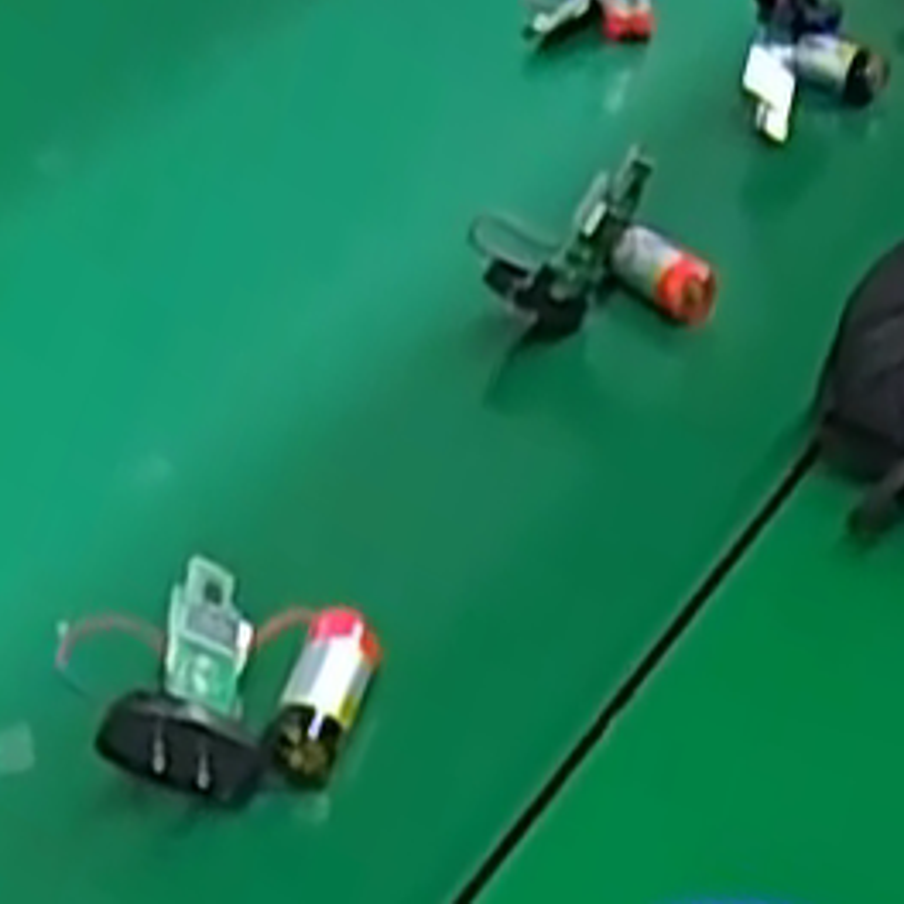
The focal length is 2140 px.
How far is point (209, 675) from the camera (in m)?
0.420
